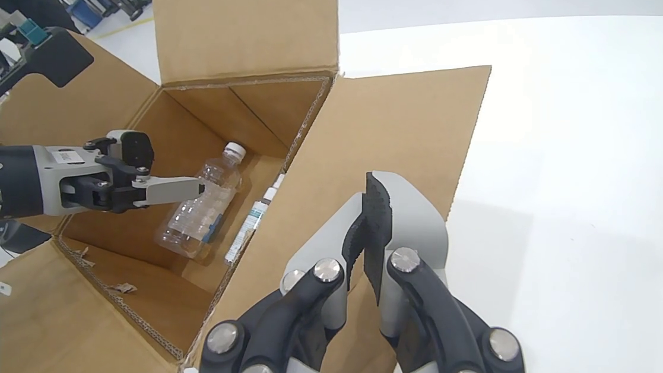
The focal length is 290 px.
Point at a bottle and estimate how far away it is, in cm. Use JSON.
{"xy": [191, 228], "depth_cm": 39.9}
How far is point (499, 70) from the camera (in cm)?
37.3
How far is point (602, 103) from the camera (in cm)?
29.9
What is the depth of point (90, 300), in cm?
22.0
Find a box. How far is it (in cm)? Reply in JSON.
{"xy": [246, 29], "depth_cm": 27.1}
